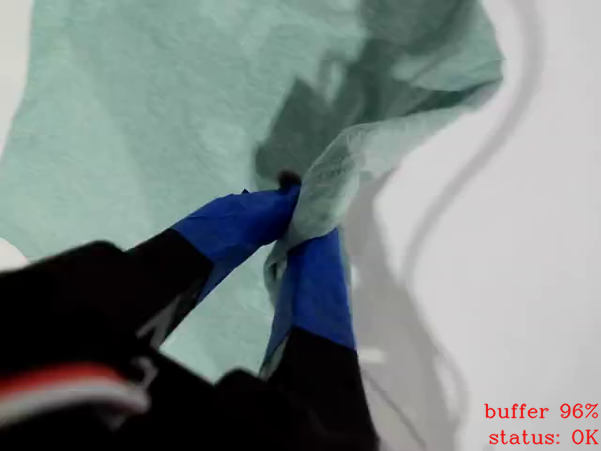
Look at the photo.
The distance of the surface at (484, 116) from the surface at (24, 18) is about 12 inches.
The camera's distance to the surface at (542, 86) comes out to 8 inches.
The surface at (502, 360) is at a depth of 10 inches.
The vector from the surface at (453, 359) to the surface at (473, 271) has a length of 2 inches.
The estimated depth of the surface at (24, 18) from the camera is 12 inches.
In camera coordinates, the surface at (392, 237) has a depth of 10 inches.
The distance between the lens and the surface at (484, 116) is 9 inches.
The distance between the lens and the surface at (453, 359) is 10 inches.
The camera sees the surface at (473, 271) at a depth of 9 inches.
